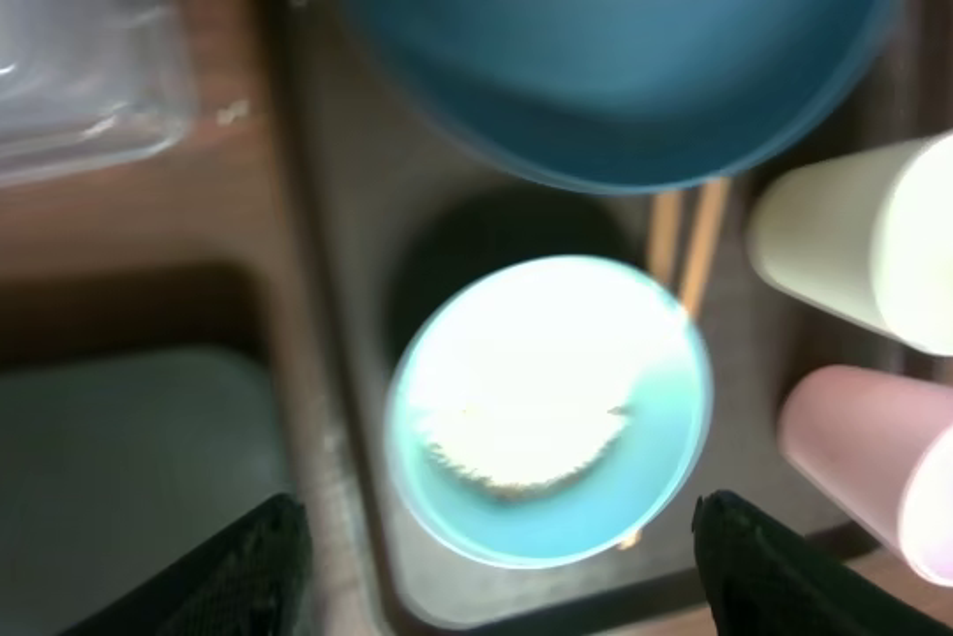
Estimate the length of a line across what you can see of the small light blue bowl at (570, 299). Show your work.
True size ≈ 11.9 cm
Edges: (466, 288), (630, 535)
Apparent size = √((630 − 466)² + (535 − 288)²) = 296 px
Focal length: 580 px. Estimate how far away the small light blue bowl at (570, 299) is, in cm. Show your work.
Distance from the camera = focal length × true size ÷ apparent size = 580 × 11.9 ÷ 296 = 23.3 cm
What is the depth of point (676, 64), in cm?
22.8
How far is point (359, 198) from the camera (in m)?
0.223
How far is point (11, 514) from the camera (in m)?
0.218
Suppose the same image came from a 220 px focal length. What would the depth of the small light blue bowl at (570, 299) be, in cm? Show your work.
Distance from the camera = focal length × true size ÷ apparent size = 220 × 11.9 ÷ 296 = 8.8 cm
